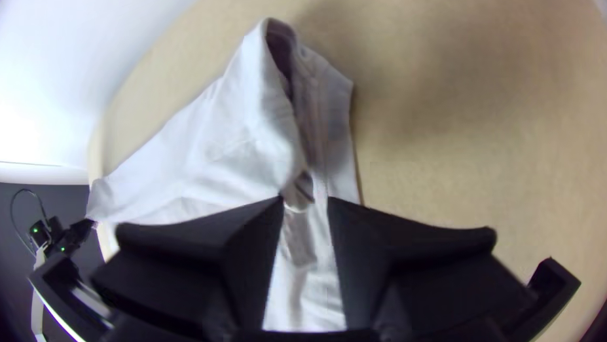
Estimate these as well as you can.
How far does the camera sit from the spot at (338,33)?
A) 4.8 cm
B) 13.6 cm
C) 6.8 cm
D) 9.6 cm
B
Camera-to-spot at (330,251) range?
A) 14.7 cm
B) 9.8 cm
A
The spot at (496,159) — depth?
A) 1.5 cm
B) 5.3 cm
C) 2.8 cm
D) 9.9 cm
D
